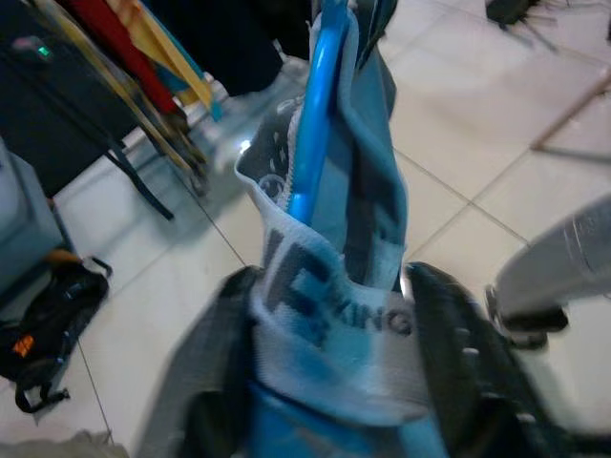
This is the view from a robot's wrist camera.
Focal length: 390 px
From this vantage point, how far off is the lettered waistband at pixel (334, 325) in cm?
=> It's about 8.6 centimetres away.
checking depth order, point (358, 178) or point (377, 322) nearer the camera?
=> The nearer one is point (377, 322).
How far does the lettered waistband at pixel (334, 325) sit from the blue bar at pixel (320, 114) in cm?
=> Straight line: 5.1 centimetres.
Which object has the greater depth, the blue bar at pixel (320, 114) or point (134, 89)?
=> Point (134, 89) is farther.
Depth-wise, point (113, 32) or point (317, 361): which comes first?
=> Point (317, 361) is closer to the camera.
For this image, determine the depth of point (311, 97). Answer in cm.
=> Point (311, 97) sits about 9.6 centimetres away.
Guess how far point (223, 340) is from the lens. Answer in cm.
=> It's 7.6 centimetres away.
